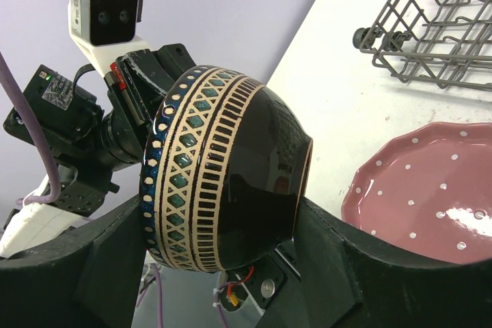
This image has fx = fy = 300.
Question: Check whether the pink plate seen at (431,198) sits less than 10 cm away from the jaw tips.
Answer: no

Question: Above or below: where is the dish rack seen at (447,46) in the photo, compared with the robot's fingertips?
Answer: In the photo, the dish rack seen at (447,46) is above the robot's fingertips.

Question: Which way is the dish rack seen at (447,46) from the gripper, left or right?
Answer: Looks like right.

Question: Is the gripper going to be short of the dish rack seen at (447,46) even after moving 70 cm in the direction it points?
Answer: no

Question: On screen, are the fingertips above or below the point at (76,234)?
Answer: In the picture, the fingertips are above the point at (76,234).

